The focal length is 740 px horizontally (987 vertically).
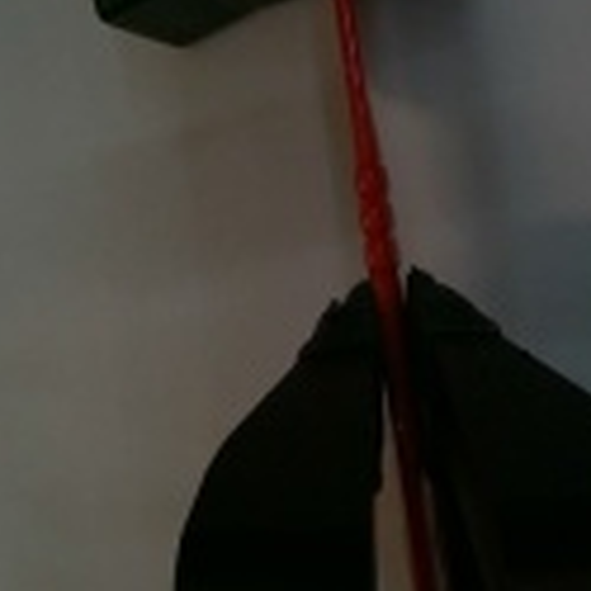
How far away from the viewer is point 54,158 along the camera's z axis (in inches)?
8.03

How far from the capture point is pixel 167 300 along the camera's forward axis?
0.20 m

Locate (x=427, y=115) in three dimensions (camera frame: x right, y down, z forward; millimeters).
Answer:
(31, -31, 168)

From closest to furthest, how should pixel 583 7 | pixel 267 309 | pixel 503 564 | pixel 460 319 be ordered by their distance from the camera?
pixel 503 564 < pixel 460 319 < pixel 583 7 < pixel 267 309

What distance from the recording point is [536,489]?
0.08m

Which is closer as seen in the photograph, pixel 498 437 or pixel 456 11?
pixel 498 437

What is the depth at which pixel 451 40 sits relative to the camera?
0.17 meters

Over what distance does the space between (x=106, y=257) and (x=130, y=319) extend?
1.4 centimetres

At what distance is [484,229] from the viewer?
0.545ft

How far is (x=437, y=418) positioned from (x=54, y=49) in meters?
0.14

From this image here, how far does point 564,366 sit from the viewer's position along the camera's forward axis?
163 mm

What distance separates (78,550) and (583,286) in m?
0.14

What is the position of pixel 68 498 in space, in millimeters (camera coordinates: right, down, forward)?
(-62, 42, 212)

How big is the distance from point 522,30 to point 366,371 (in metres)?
0.09

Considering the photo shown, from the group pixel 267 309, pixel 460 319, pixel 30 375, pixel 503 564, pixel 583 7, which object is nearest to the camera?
pixel 503 564

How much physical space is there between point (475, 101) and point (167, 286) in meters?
0.09

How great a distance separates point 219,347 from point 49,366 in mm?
52

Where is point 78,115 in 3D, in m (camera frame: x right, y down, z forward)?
(-0.057, -0.036, 0.200)

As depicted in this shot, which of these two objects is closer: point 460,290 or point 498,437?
point 498,437

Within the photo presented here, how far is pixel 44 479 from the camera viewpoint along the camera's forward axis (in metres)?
0.21

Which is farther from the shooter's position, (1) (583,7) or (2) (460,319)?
(1) (583,7)

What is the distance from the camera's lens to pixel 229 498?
8.0cm

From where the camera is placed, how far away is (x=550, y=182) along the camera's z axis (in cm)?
16.0
